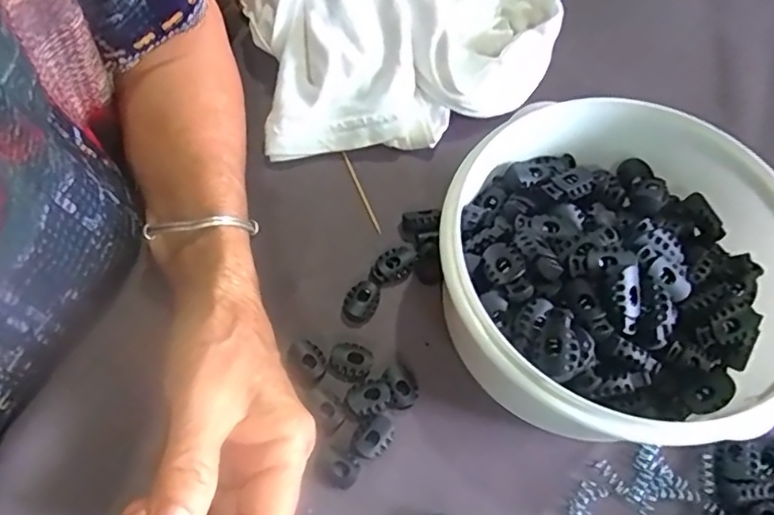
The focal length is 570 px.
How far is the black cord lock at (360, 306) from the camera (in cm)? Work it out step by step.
Endpoints: (360, 281), (360, 326)
Physical span ≈ 2.5 cm
Span in the image = 326 - 281 = 45 px
Depth = focal length × physical span / span in the image = 570 × 2.5 / 45 = 31.7 cm
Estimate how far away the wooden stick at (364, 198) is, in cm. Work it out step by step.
Endpoints: (342, 152), (380, 234)
Physical span ≈ 5.4 cm
Span in the image = √((380 - 342)² + (234 - 152)²) = 90 px
Depth = focal length × physical span / span in the image = 570 × 5.4 / 90 = 34.2 cm
